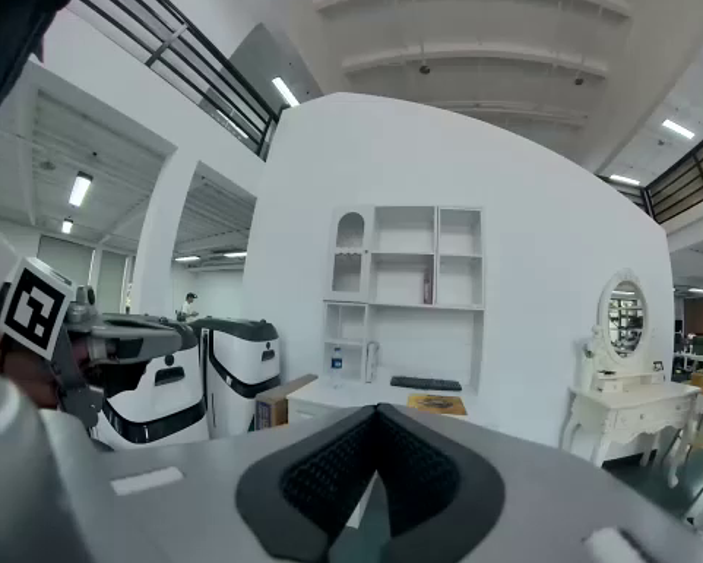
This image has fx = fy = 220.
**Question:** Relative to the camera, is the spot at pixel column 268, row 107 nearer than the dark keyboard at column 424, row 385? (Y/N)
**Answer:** N

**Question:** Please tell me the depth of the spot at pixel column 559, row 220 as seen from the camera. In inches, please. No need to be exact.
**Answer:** About 47 inches from the camera.

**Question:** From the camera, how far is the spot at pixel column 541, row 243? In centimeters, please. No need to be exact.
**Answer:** Its depth is about 122 centimeters.

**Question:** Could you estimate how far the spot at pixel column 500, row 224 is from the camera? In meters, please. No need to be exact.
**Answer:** Somewhere near 1.35 meters.

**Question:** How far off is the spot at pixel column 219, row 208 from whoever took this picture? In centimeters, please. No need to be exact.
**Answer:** Maybe 282 centimeters.

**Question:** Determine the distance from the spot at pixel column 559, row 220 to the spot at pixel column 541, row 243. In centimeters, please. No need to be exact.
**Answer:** It's about 27 centimeters.

